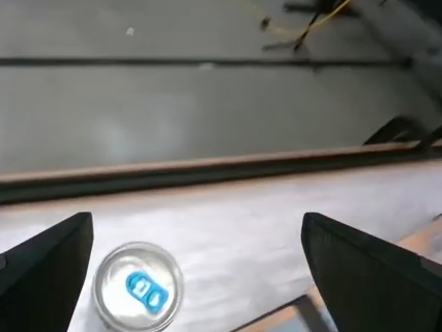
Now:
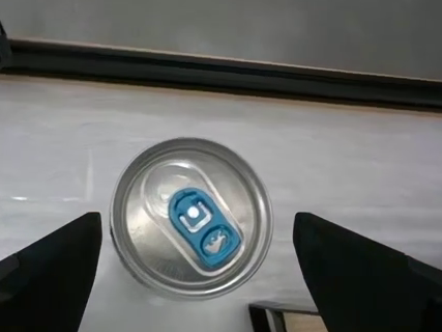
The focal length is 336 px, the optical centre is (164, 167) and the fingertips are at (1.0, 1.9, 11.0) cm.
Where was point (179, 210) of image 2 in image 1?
[132, 285]
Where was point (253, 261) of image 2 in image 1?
[177, 306]
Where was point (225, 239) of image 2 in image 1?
[160, 296]
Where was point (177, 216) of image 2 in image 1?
[131, 288]
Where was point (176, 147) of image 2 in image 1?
[124, 250]
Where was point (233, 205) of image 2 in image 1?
[162, 277]
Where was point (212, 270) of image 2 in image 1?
[156, 315]
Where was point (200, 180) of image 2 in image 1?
[141, 265]
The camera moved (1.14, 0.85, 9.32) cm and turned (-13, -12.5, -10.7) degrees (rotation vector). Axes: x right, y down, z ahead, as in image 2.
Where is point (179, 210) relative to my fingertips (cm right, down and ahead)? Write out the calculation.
In image 1: (132, 285)
Lens distortion: small, but there's too little parallax to triangulate reliably
Depth ≈ 10.2 cm
Right of the camera = (x - centre x) * depth / focal length = (179 - 164) * 10.2 / 336 = 0.5 cm
Down from the camera = (y - centre y) * depth / focal length = (210 - 167) * 10.2 / 336 = 1.3 cm
From the fingertips = (right, down, depth) - fingertips = (0.5, 1.3, 10.2) - (1.0, 1.9, 11.0) = (-0.5, -0.6, -0.8) cm
Would closing now pinch that exact spot? yes
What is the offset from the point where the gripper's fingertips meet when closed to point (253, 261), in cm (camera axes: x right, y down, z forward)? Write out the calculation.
In image 1: (177, 306)
Lens distortion: small
Without the rotation = (177, 306) rotated by (13, 12.5, 10.7) degrees = (230, 232)
Shift in y = 232 - 261 = -29 px
Pixels from centre = 232 - 167 = 65 px
Depth = (focal length * move down - pixels from centre * move ahead) / shift = (336 * 0.85 - 65 * 9.32) / (-29) = (285.6 - 605.8) / (-29) = -320.2 / (-29) = 11.0 cm
Right of the camera = (x - centre x) * depth / focal length = (253 - 164) * 11.0 / 336 = 2.9 cm
Down from the camera = (y - centre y) * depth / focal length = (261 - 167) * 11.0 / 336 = 3.1 cm
From the fingertips = (right, down, depth) - fingertips = (2.9, 3.1, 11.0) - (1.0, 1.9, 11.0) = (1.9, 1.2, 0.0) cm
Would closing now pinch that exact spot? maybe
